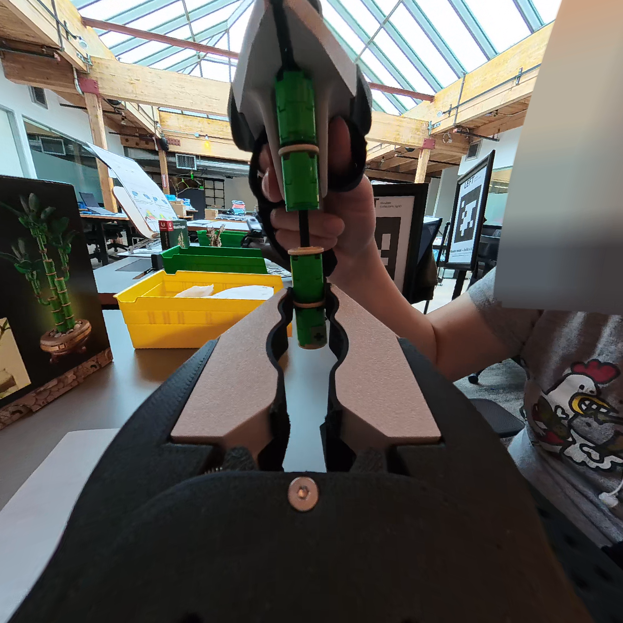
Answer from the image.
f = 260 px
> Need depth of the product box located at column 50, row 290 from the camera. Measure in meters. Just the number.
0.323
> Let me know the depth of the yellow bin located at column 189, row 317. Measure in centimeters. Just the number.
45.7
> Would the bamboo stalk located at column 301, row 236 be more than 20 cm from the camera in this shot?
Nope.
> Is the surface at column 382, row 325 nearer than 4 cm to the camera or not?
Nope.
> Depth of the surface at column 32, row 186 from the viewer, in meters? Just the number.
0.295
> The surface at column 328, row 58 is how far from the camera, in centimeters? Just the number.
9.8
